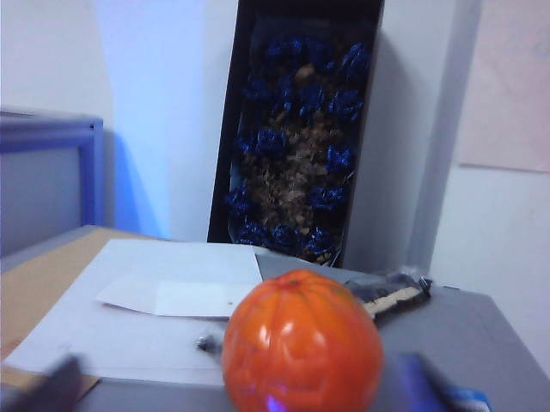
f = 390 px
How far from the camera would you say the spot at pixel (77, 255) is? about 362 millimeters
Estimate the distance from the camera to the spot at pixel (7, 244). about 590 millimeters
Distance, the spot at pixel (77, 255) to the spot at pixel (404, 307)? about 296 millimeters
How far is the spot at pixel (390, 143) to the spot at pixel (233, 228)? about 306 millimeters
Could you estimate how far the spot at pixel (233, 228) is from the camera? about 609 millimeters
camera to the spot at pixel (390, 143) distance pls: about 672 millimeters
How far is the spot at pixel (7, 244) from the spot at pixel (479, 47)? about 699 millimeters
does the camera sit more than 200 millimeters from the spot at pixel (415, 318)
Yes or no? yes
